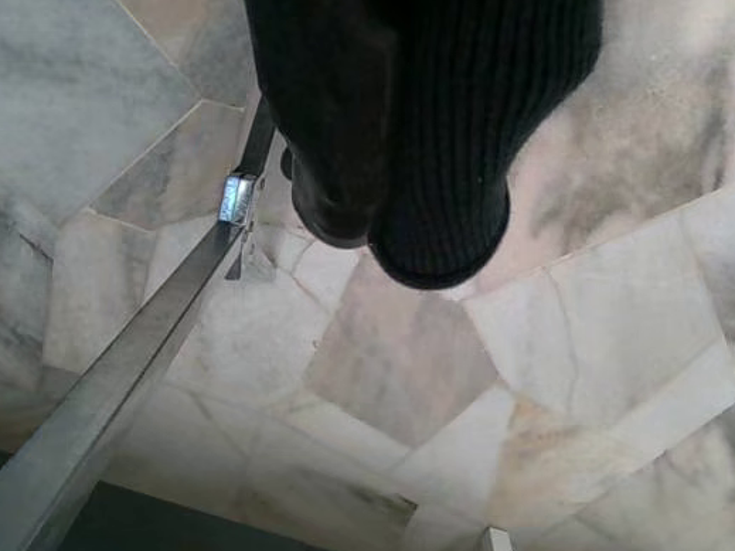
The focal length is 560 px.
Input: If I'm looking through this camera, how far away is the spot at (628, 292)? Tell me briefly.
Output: About 30.6 inches.
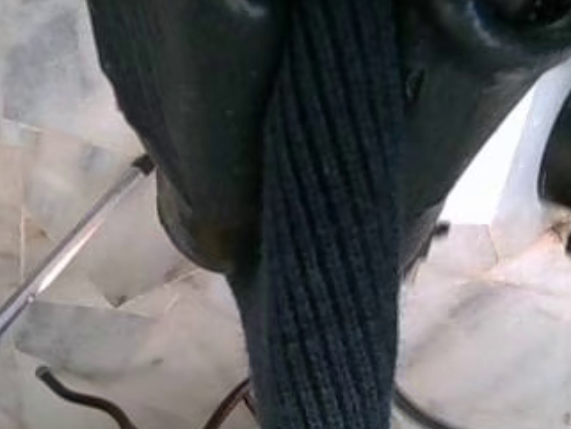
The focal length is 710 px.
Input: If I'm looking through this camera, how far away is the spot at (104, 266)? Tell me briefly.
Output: About 44.9 inches.
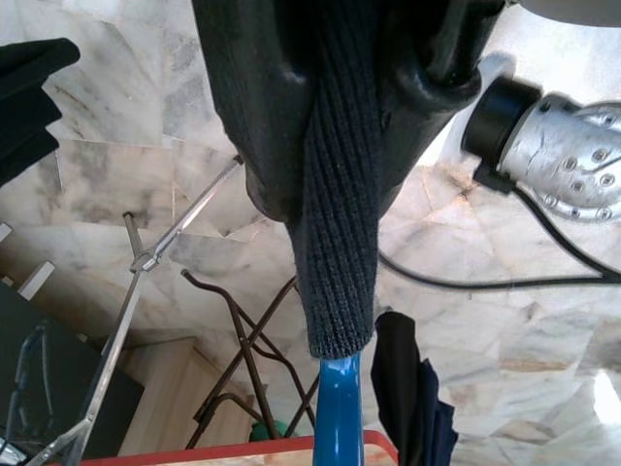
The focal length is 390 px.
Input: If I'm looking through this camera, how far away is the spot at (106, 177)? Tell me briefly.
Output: About 43.0 inches.
